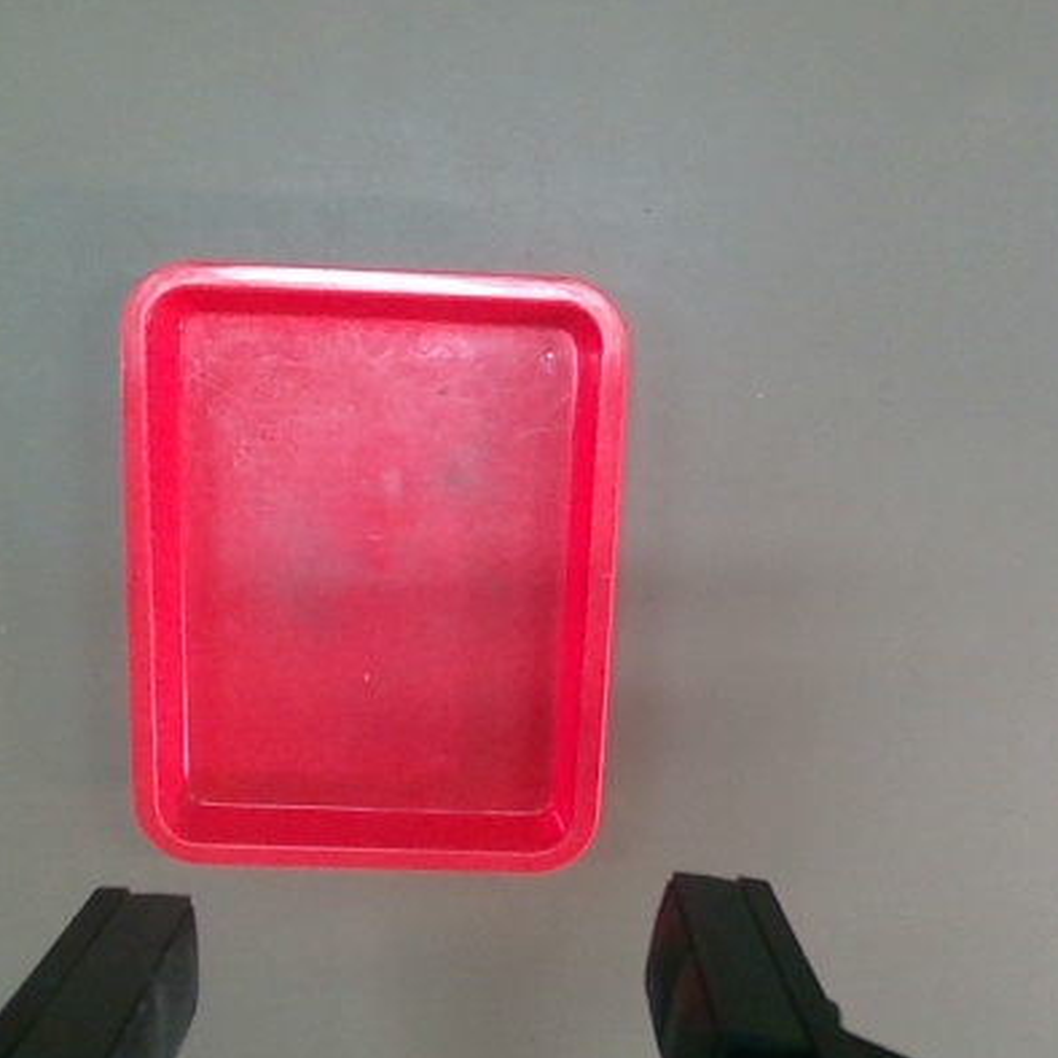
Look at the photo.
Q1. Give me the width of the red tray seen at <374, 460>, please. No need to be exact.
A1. The red tray seen at <374, 460>: about 26 centimeters.

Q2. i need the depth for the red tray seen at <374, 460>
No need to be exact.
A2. 58 centimeters.

